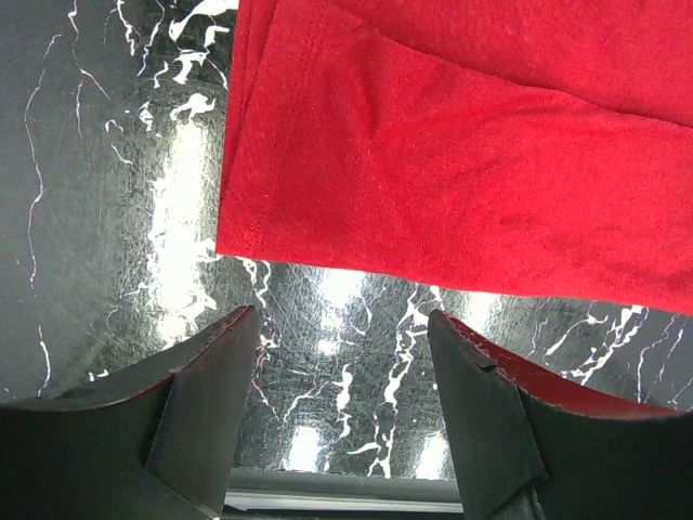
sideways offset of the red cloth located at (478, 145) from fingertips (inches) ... right by 2.9
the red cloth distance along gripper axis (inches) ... 4.8
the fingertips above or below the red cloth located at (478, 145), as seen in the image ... below
